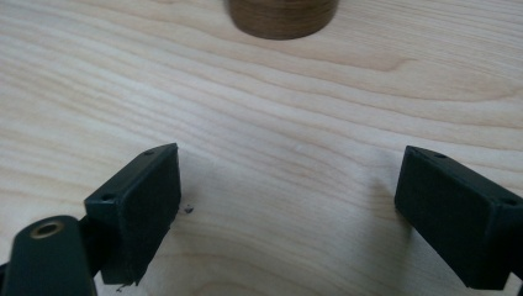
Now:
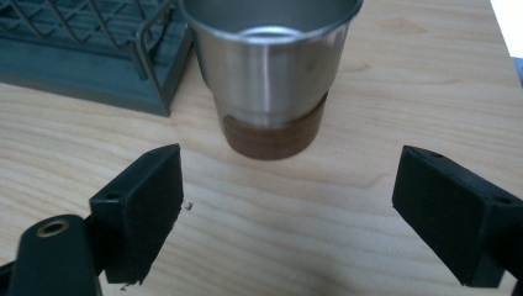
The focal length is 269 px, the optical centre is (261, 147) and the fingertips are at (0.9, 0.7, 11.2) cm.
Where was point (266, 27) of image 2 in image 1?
out of view
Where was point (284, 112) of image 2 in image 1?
out of view
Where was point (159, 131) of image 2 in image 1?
[153, 7]
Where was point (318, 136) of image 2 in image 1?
[335, 19]
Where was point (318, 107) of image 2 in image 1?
out of view
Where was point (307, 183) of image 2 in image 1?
[320, 63]
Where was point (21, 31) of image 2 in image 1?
out of view
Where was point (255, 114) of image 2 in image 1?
out of view
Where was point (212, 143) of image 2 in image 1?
[213, 22]
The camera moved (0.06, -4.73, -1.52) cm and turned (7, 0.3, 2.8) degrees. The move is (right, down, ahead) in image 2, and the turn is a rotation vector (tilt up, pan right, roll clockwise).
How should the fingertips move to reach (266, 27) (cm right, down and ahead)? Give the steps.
In image 1: out of view, so can't triangulate
Estimated depth ≈ 15.5 cm
Right of the camera = (x - centre x) * depth / focal length = (266 - 261) * 15.5 / 269 = 0.3 cm
Down from the camera = (y - centre y) * depth / focal length = (27 - 147) * 15.5 / 269 = -6.9 cm
From the fingertips = (right, down, depth) - fingertips = (0.3, -6.9, 15.5) - (0.9, 0.7, 11.2) = (-0.6, -7.6, 4.3) cm
Between the fingers? no
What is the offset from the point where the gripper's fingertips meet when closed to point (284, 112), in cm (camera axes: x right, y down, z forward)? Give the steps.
In image 1: out of view, so can't triangulate
Estimated depth ≈ 12.7 cm
Right of the camera = (x - centre x) * depth / focal length = (284 - 261) * 12.7 / 269 = 1.1 cm
Down from the camera = (y - centre y) * depth / focal length = (112 - 147) * 12.7 / 269 = -1.7 cm
From the fingertips = (right, down, depth) - fingertips = (1.1, -1.7, 12.7) - (0.9, 0.7, 11.2) = (0.2, -2.4, 1.5) cm
Between the fingers? no
